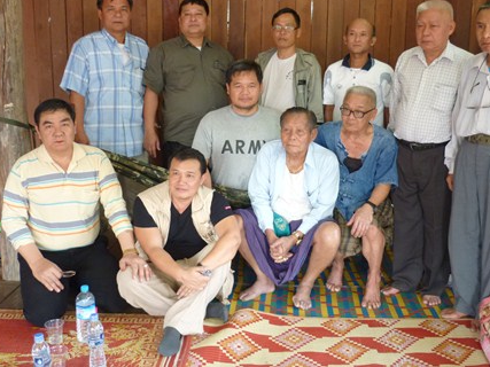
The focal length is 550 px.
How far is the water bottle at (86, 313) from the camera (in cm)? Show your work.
Edge pixels: (86, 284), (86, 343)
Actual size: about 27.2 cm
Apparent size = 343 - 284 = 59 px
Distance = focal length * actual size / apparent size = 550 * 27.2 / 59 = 253.6 cm
